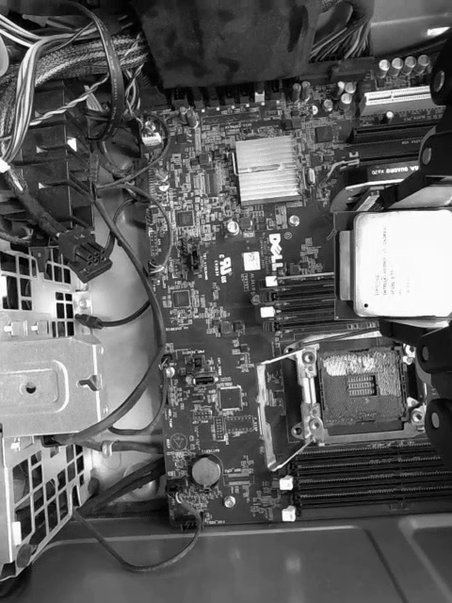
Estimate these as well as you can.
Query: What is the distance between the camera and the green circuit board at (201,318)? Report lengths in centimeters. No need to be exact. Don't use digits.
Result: Twenty-seven centimetres
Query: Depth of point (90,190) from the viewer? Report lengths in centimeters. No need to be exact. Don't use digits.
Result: Twenty-three centimetres
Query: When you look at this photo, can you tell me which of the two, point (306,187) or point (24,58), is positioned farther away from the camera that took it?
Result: Point (306,187)
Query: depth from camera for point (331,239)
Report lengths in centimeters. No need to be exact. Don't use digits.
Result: Twenty-seven centimetres
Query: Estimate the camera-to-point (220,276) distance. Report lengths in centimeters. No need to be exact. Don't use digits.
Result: Twenty-seven centimetres
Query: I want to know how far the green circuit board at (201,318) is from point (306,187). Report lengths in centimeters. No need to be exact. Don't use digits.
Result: Twelve centimetres
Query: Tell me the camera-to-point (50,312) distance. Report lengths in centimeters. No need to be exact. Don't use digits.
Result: Twenty-five centimetres
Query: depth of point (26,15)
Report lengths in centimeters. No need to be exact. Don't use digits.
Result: Twenty-one centimetres
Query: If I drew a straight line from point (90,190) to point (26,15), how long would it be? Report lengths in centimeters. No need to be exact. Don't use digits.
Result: Ten centimetres
